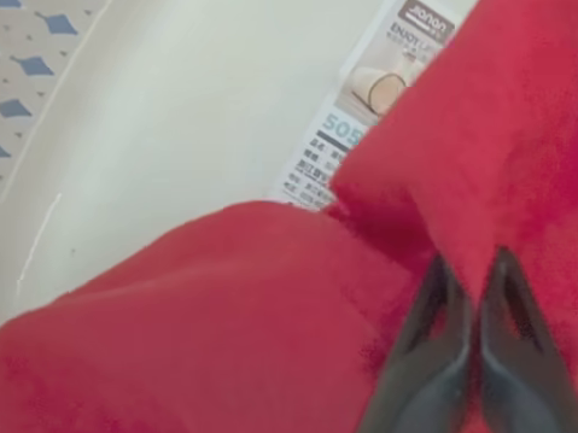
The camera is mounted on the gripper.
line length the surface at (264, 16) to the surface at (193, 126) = 3.9 centimeters
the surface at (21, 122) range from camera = 16.7 centimeters
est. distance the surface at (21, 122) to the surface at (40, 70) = 1.4 centimeters
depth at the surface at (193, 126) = 18.8 centimeters
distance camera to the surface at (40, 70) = 16.4 centimeters
